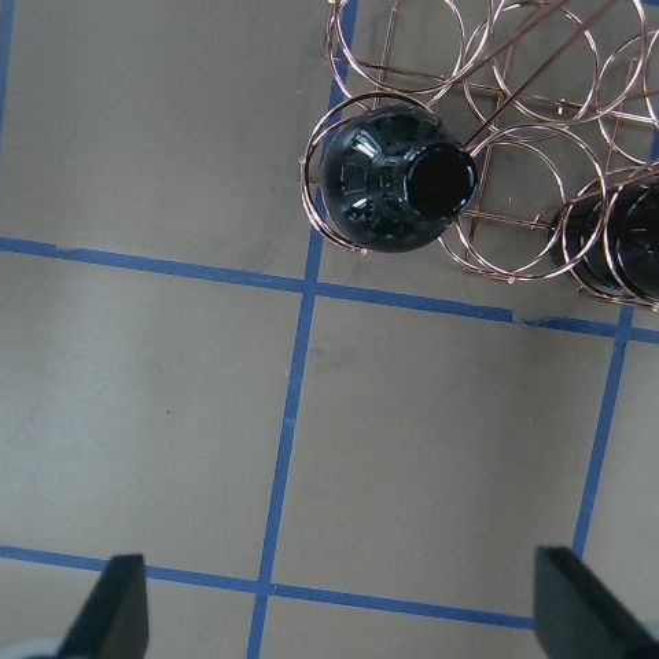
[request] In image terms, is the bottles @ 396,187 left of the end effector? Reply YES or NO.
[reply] NO
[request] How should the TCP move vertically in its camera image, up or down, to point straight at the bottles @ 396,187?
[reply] Needs to go up.
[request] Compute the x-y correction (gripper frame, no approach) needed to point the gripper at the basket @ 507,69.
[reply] Slide 0.144 m right and 0.210 m up.
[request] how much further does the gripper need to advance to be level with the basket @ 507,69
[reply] 0.323 m ahead.
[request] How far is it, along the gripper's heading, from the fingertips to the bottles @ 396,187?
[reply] That'd be 0.078 m.
